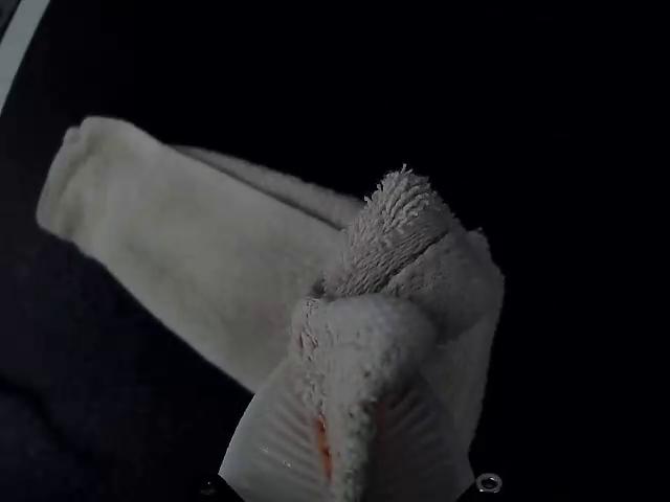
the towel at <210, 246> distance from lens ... 286 mm
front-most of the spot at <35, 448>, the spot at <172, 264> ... The spot at <172, 264>
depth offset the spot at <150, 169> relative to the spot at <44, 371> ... -58 mm
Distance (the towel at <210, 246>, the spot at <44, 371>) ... 206 mm
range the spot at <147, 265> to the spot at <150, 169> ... 56 mm
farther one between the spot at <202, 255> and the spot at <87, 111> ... The spot at <87, 111>
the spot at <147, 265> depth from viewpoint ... 310 mm
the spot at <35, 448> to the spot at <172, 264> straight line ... 224 mm
